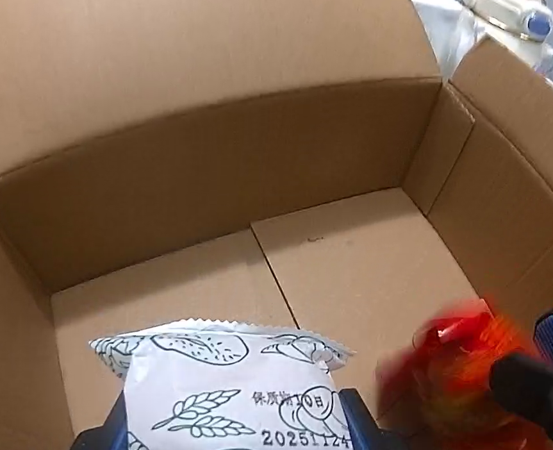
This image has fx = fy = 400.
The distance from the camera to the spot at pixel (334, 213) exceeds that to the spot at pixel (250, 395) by 0.147m.
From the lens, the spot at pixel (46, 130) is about 0.134m away.
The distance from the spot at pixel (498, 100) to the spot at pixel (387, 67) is 0.058m.
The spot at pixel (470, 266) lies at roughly 0.214m from the camera.
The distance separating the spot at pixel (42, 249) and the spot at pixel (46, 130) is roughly 0.061m.
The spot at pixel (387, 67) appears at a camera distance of 0.182m.
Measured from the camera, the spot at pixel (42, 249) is 0.163m away.
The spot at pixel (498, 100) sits 0.168m from the camera.
